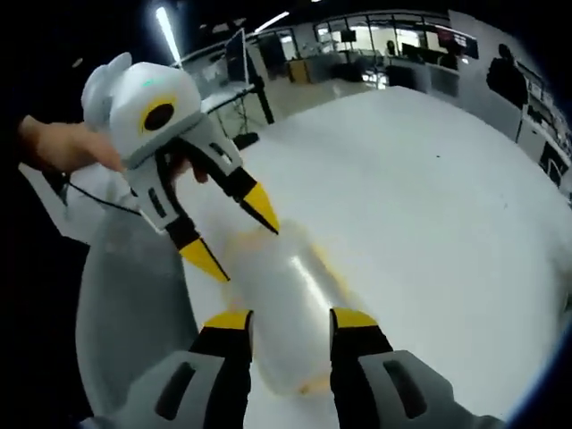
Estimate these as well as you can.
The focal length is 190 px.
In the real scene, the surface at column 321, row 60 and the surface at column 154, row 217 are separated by 4847 mm, point to point.
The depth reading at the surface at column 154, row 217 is 121 mm.
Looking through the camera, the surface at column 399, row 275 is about 214 mm away.
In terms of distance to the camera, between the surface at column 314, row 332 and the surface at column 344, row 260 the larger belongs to the surface at column 344, row 260.
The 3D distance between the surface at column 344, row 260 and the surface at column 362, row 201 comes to 114 mm.
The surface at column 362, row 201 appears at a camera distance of 305 mm.
